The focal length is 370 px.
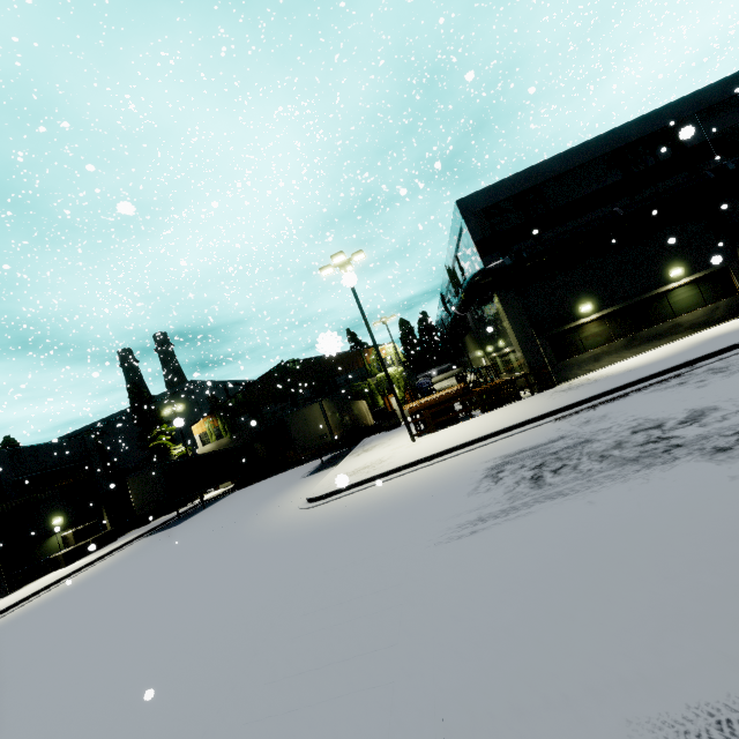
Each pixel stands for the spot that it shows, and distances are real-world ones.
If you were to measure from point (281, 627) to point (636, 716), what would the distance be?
506cm

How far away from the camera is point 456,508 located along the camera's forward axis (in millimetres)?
8188

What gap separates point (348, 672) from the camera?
4.41 meters

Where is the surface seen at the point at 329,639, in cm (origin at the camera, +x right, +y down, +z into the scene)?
(-56, 380, 521)

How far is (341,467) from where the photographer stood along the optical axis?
765 inches

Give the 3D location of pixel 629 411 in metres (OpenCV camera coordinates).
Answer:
(7.23, 1.17, 10.27)

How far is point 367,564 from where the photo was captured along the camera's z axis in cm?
716

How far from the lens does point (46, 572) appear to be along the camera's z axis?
75.6ft

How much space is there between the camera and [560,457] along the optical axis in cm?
878

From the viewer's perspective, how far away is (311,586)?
718 centimetres

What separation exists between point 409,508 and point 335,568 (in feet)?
8.55

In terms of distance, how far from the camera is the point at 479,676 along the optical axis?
3635 mm

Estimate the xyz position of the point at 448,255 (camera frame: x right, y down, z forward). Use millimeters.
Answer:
(5913, -8503, 27625)

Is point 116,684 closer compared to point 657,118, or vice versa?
point 116,684

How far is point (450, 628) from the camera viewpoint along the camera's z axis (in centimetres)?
446

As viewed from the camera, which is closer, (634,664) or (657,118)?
(634,664)

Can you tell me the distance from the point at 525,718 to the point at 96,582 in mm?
19447

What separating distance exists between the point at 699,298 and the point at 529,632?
70.1 feet

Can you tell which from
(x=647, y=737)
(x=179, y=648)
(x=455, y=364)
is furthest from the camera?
(x=455, y=364)

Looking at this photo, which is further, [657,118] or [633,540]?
[657,118]

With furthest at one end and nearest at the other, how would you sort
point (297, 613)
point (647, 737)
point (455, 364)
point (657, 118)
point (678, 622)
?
point (455, 364)
point (657, 118)
point (297, 613)
point (678, 622)
point (647, 737)

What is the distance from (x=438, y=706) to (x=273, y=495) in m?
18.6

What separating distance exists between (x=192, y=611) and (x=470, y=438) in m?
9.77
